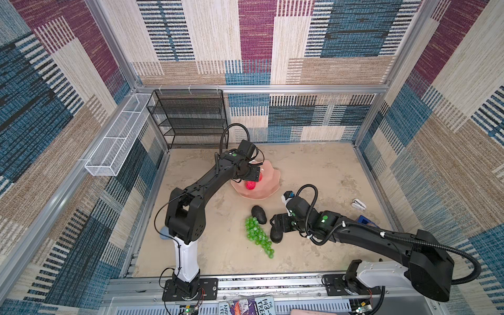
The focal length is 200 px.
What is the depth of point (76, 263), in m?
0.64
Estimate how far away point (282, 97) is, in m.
1.04
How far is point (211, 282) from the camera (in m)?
0.76
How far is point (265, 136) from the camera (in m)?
1.23
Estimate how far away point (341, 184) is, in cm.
104.6
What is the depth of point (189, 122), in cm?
114.2
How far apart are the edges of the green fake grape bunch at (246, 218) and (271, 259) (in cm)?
18.9
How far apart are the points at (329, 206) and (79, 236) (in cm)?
98.5
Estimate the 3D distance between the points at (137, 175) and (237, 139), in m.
0.58
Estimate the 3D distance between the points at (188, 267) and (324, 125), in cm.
100.7
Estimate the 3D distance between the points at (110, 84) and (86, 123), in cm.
22.2
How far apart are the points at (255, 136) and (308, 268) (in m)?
0.77
